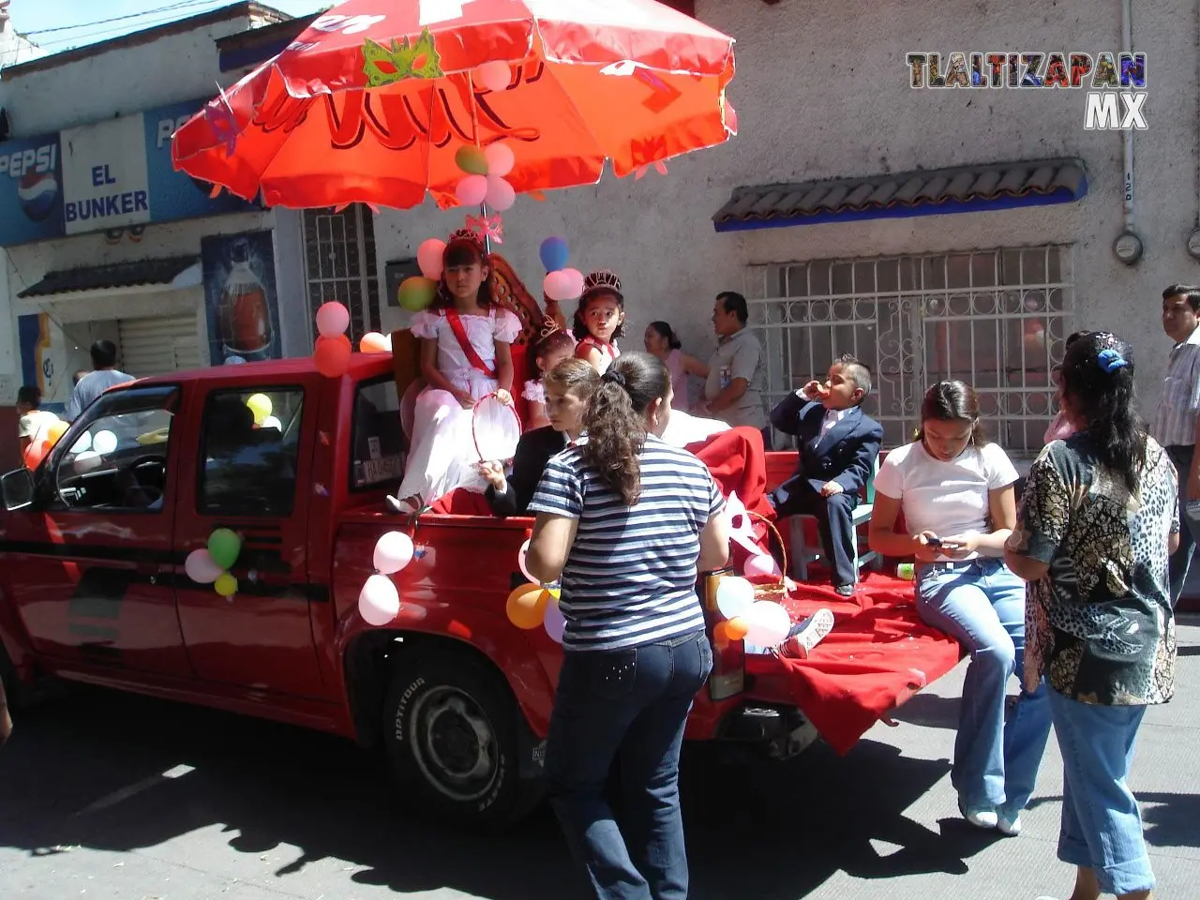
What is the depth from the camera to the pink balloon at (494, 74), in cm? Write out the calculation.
Edge pixels: (473, 76), (511, 76)
Real size across the view: about 15.9 cm
Size in pixels = 511 - 473 = 38 px
Focal length: about 1240 px
Distance = focal length * real size / size in pixels = 1240 * 15.9 / 38 = 518.8 cm
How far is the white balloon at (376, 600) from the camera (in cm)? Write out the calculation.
Edge pixels: (378, 574), (378, 626)
Real size across the view: about 18.1 cm
Size in pixels = 626 - 574 = 52 px
Distance = focal length * real size / size in pixels = 1240 * 18.1 / 52 = 431.6 cm
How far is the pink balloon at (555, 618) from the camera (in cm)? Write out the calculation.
Edge pixels: (555, 598), (553, 641)
Real size across the view: about 13.4 cm
Size in pixels = sqrt((555 - 553)^2 + (641 - 598)^2) = 43 px
Distance = focal length * real size / size in pixels = 1240 * 13.4 / 43 = 386.4 cm
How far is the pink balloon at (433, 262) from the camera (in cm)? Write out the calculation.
Edge pixels: (436, 238), (432, 280)
Real size across the view: about 19.3 cm
Size in pixels = sqrt((436 - 432)^2 + (280 - 238)^2) = 42 px
Distance = focal length * real size / size in pixels = 1240 * 19.3 / 42 = 569.8 cm
